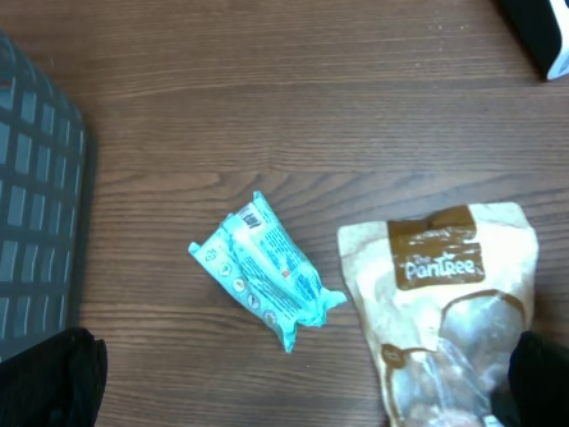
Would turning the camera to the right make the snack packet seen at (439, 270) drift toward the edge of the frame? no
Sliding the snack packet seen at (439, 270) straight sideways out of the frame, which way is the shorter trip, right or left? right
